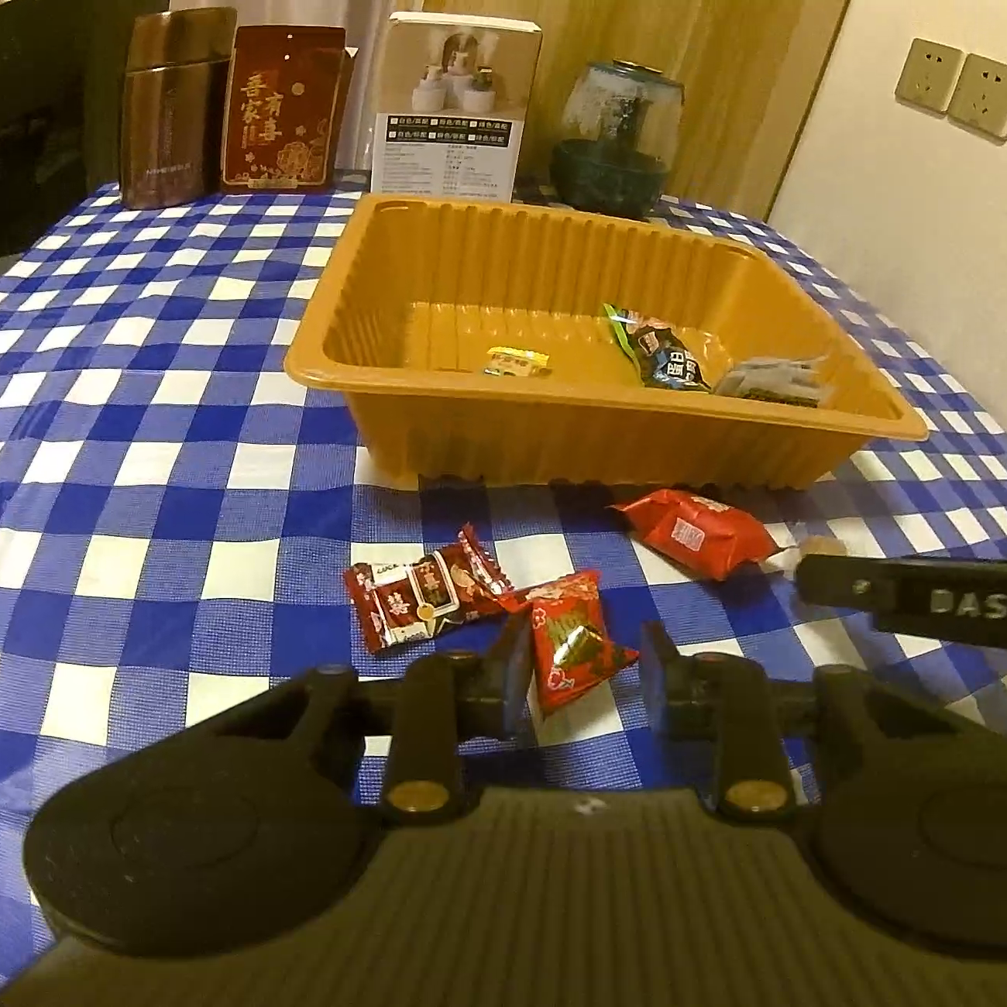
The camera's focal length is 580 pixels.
When the brown canister is dragged toward the photo's centre, which side of it trails, left or right?
left
Suppose the picture is reflected across a vertical line. Would the dark red packet located at (403, 603) then sit to the right or left of the brown canister?
left
Pulling a blind down over this picture from the top, which disappears first: the brown canister or the dark red packet located at (403, 603)?
the brown canister
Suppose you tipped the photo onto its side so its top edge faced right. Which of the brown canister or the small red candy located at (709, 536) would sit nearer the left edge?
the small red candy
With one ping from a sonar on the camera, would it pick up the echo off the small red candy located at (709, 536) before the one off the brown canister?
yes
If a cloth were dragged sideways across the view toward the left, which would be the final one it met, the small red candy located at (709, 536) or the dark red packet located at (403, 603)?
the dark red packet
